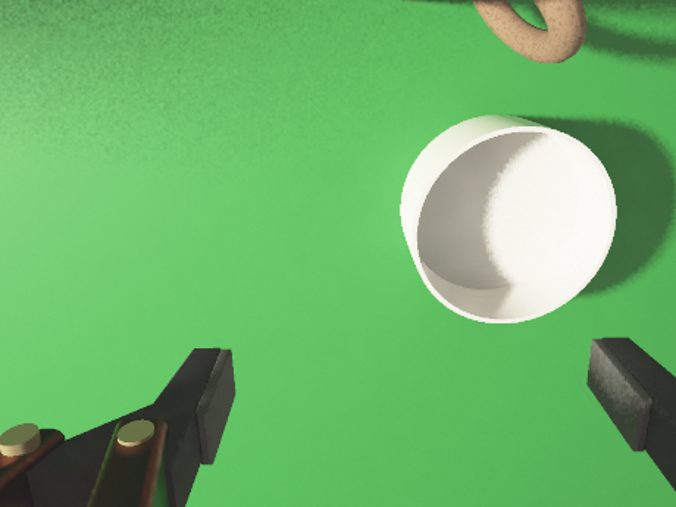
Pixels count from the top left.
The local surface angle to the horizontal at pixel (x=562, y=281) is 89 degrees.
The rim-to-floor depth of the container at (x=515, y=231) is 0.03 m.
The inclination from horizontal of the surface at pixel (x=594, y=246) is 89 degrees.
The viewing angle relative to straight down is 23 degrees.
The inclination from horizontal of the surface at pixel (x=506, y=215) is 0 degrees.
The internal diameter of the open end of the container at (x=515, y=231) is 0.08 m.
